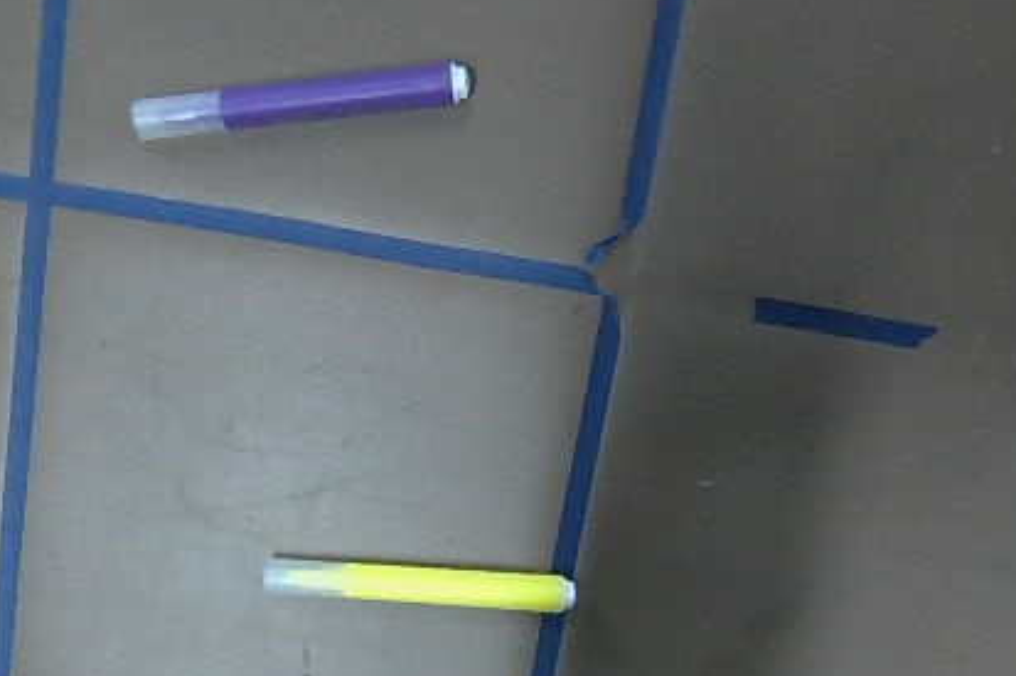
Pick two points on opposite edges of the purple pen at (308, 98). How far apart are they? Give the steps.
Real size ≈ 13.6 cm
Endpoints: (131, 119), (471, 80)
Size in pixels = √((471 - 131)² + (119 - 80)²) = 342 px
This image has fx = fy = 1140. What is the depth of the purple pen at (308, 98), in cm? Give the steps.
Depth = focal length · real size / size in pixels = 1140 · 13.6 / 342 = 45.3 cm
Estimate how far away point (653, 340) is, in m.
0.47
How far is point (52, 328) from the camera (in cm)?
47.9
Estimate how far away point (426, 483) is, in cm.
48.5
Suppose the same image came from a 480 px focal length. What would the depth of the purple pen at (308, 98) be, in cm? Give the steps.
Depth = focal length · real size / size in pixels = 480 · 13.6 / 342 = 19.1 cm
